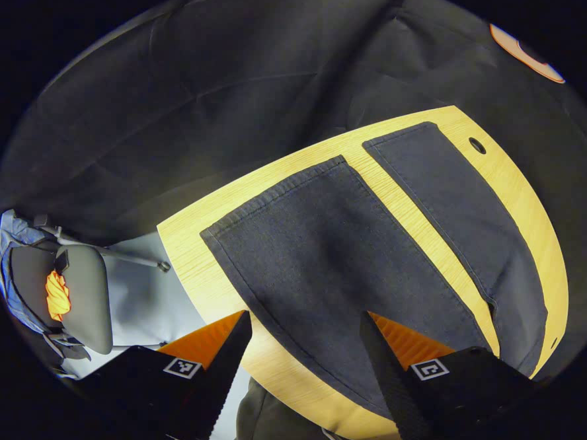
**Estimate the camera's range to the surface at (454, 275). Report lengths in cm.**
About 20.8 cm from the camera.

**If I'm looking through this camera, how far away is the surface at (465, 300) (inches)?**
I'd say 7.6 in.

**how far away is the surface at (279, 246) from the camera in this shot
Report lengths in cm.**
Approximately 21.9 cm.

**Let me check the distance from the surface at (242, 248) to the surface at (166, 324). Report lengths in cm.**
Somewhere around 97.9 cm.

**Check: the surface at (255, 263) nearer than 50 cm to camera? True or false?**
true

